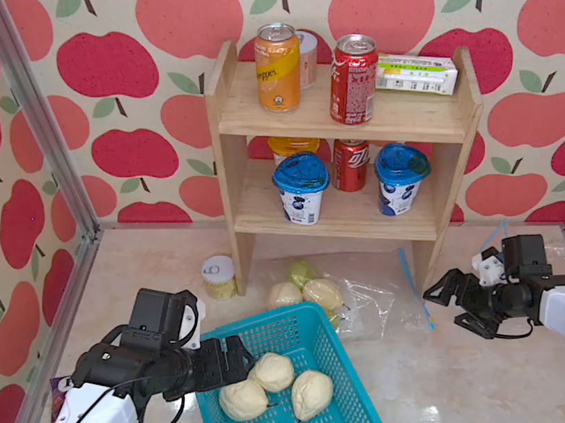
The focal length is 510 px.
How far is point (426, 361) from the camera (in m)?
1.01
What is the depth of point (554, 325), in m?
0.68
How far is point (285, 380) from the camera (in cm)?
91.9
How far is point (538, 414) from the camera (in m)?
0.94
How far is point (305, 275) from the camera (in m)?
1.07
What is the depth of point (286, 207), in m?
0.92
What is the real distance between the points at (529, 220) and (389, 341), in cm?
53.4
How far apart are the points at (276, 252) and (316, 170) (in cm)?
33.6
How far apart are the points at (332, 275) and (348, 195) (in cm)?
21.1
